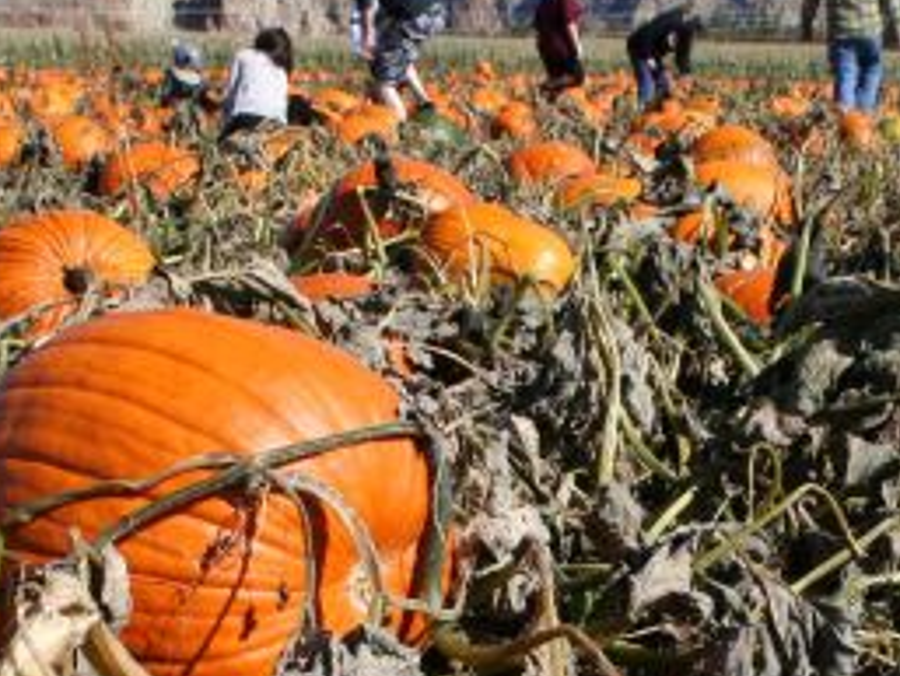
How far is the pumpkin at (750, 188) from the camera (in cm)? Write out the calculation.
Edges: (693, 174), (794, 198)
Physical size ≈ 40.5 cm
Apparent size = √((794 - 693)² + (198 - 174)²) = 104 px
Focal length ≈ 1980 px
Depth = focal length · physical size / apparent size = 1980 · 40.5 / 104 = 771.1 cm
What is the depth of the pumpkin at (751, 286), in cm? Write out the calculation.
Edges: (765, 239), (765, 325)
Physical size ≈ 22.6 cm
Apparent size = 325 - 239 = 86 px
Depth = focal length · physical size / apparent size = 1980 · 22.6 / 86 = 520.3 cm
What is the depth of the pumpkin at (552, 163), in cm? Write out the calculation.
Edges: (508, 169), (593, 159)
Physical size ≈ 34.7 cm
Apparent size = √((593 - 508)² + (169 - 159)²) = 86 px
Depth = focal length · physical size / apparent size = 1980 · 34.7 / 86 = 798.9 cm
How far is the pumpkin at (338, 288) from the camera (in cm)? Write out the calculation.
Edges: (294, 287), (376, 285)
Physical size ≈ 18.6 cm
Apparent size = √((376 - 294)² + (287 - 285)²) = 82 px
Depth = focal length · physical size / apparent size = 1980 · 18.6 / 82 = 449.1 cm
